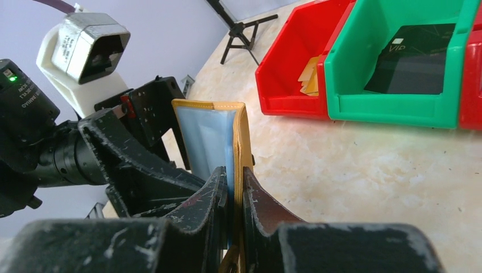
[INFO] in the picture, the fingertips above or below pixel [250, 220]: above
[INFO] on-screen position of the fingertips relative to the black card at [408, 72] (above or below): below
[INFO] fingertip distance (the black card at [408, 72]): 0.26 m
